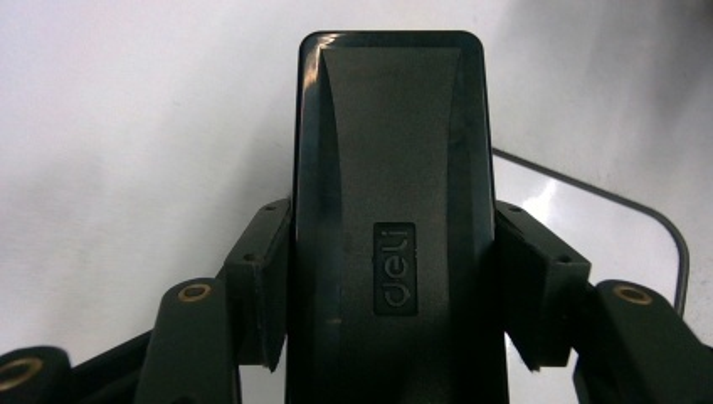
Question: How far is the block at (390, 159) located from the point at (81, 46)?
Answer: 19.0 cm

Question: Which is the more faraway one, the point at (631, 229) or the block at (390, 159)?
Answer: the point at (631, 229)

Question: How far is the point at (456, 105) from me, looking through this camera?
Answer: 8.3 cm

Question: Camera distance of the point at (675, 127)?
Answer: 17.3 cm

Question: How far is it from the point at (693, 315) over to the point at (670, 258)?
Answer: 2.4 cm

Question: Which is closest to the camera between the point at (414, 273) and the point at (693, 315)?
Answer: the point at (414, 273)

Question: Report the depth value at the point at (81, 46).
Answer: 18.2 cm

